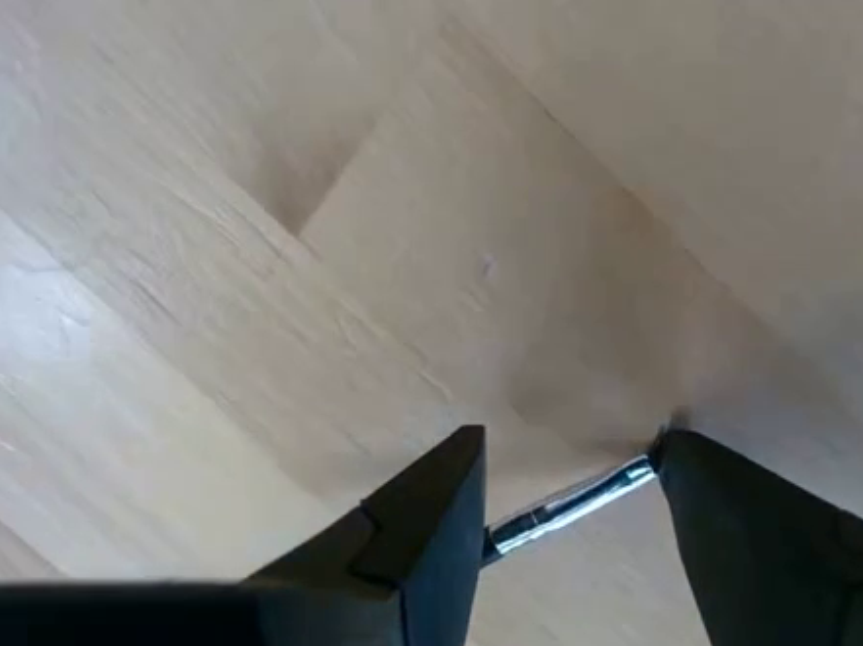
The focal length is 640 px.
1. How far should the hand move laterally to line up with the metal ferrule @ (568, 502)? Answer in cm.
left 0.3
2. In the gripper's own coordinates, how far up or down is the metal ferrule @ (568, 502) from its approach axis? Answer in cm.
down 0.9
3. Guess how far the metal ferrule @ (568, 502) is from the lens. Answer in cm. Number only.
11.1
